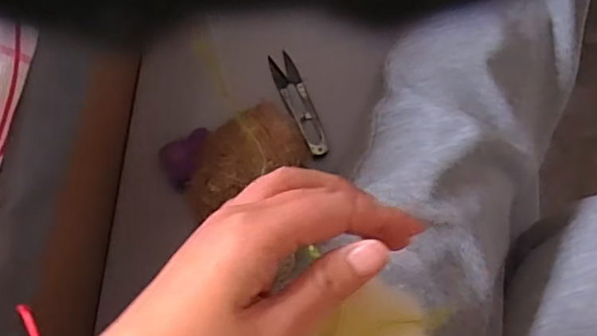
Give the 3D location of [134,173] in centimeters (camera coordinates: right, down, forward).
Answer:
(-13.9, 0.4, 52.5)

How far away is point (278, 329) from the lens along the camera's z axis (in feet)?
0.719

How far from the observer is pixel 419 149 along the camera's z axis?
0.401 metres

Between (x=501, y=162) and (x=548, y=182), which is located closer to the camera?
(x=501, y=162)

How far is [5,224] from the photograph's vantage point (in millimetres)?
288

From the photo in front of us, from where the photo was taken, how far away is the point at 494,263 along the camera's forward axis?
1.338ft

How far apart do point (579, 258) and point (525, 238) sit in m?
0.084

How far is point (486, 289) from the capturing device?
1.268 ft

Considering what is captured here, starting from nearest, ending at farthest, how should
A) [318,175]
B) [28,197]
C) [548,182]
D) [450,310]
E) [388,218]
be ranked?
1. [388,218]
2. [318,175]
3. [28,197]
4. [450,310]
5. [548,182]

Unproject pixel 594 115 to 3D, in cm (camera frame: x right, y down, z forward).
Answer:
(39.3, -6.9, 82.1)

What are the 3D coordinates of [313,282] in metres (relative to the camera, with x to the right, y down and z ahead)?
(0.005, 0.042, 0.230)

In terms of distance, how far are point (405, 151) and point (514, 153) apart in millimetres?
75

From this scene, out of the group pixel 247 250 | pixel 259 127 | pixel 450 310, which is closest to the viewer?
pixel 247 250

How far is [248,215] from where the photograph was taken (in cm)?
22.6

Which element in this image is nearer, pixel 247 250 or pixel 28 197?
pixel 247 250

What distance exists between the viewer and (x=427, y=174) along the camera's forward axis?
1.220 ft

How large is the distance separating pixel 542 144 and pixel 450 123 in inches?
5.21

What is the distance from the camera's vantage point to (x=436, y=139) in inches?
15.66

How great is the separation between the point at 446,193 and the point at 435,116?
6.0 cm

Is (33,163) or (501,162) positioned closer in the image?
(33,163)

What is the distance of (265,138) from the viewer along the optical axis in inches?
17.32

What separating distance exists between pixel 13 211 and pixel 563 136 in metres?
0.721
